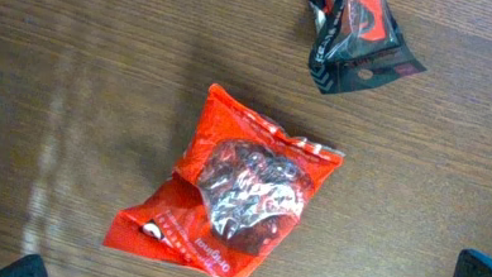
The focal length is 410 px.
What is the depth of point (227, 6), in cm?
30.7
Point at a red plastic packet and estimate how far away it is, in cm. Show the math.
Position in the image: (220, 213)
Edges: (177, 264), (273, 124)
Size in the image = √((273 − 177)² + (264 − 124)²) = 170 px
Physical size ≈ 11.3 cm
Depth = focal length × physical size ÷ size in the image = 410 × 11.3 ÷ 170 = 27.3 cm
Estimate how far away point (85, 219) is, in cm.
32.5
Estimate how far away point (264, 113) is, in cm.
31.2
